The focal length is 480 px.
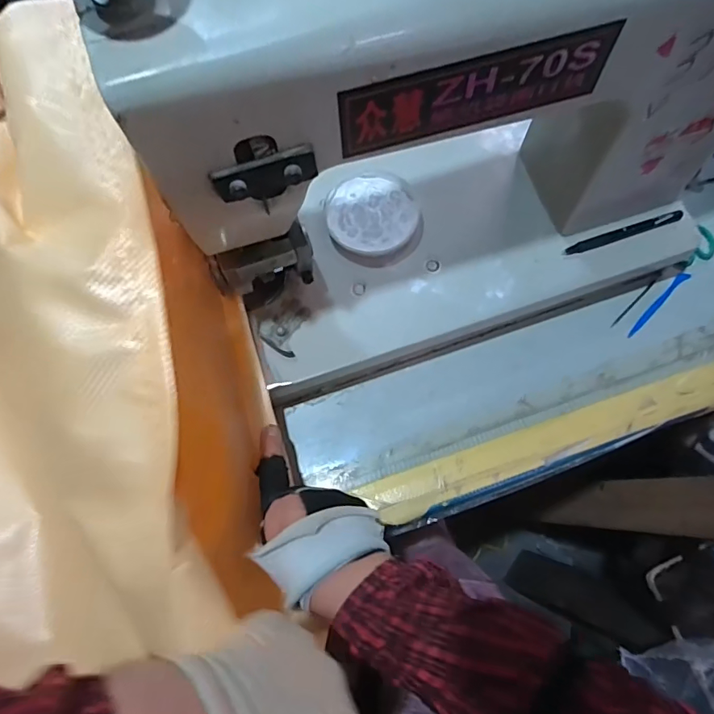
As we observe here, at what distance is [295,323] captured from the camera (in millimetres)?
453

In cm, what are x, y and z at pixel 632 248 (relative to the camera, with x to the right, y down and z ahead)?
(27.2, -10.3, 47.0)

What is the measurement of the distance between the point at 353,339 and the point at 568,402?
0.746 ft

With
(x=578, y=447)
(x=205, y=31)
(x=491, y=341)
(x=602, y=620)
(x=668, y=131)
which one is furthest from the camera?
(x=602, y=620)

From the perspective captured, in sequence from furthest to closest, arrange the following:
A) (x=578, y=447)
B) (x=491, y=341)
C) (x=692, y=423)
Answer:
(x=692, y=423) > (x=491, y=341) > (x=578, y=447)

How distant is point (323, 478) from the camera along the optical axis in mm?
452

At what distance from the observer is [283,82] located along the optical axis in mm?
254

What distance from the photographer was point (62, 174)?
295 mm

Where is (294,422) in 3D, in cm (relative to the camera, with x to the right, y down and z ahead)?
(-6.0, 6.8, 47.3)

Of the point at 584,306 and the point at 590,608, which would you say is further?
the point at 590,608

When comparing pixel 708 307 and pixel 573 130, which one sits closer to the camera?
pixel 573 130

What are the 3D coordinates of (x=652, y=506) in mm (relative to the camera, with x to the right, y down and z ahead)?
(396, 201, 593)

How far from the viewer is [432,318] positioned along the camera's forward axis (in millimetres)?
452

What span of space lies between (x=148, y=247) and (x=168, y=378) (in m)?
0.07

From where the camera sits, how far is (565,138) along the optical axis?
426 millimetres

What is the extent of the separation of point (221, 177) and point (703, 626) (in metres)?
0.70

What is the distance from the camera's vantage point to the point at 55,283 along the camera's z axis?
26.3cm

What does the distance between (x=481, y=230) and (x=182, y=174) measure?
0.29 meters

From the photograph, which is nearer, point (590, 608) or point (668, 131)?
point (668, 131)

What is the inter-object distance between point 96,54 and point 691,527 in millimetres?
672

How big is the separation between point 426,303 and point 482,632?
286 millimetres

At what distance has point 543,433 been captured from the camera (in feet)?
1.50

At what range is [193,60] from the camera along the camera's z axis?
240 mm
